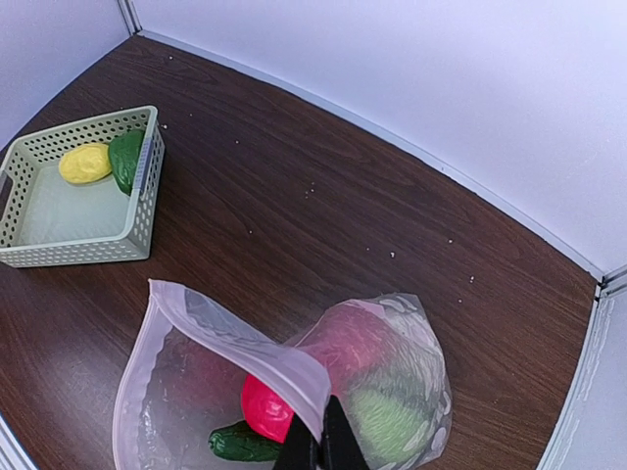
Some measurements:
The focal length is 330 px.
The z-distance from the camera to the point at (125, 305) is 366 mm.
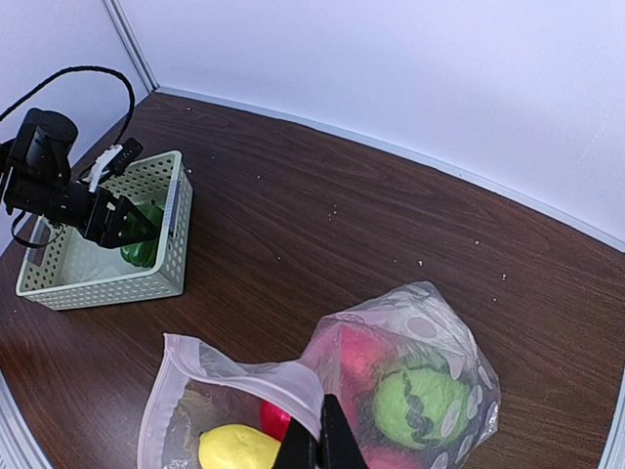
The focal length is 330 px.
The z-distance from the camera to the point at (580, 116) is 303 mm.
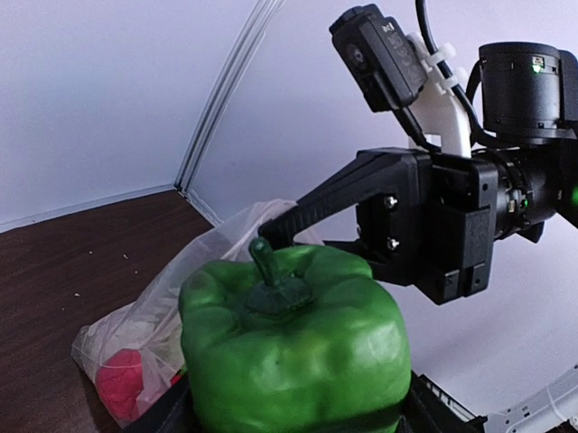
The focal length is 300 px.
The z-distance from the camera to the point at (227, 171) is 651 mm.
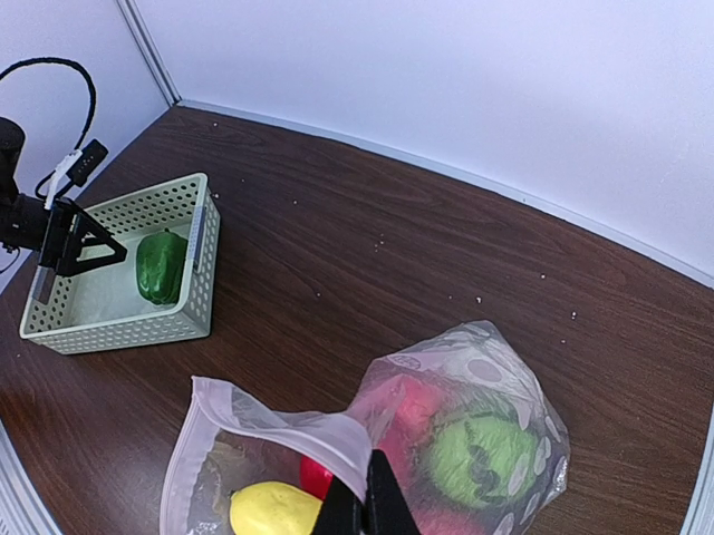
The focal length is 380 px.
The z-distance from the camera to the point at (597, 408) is 318 mm.
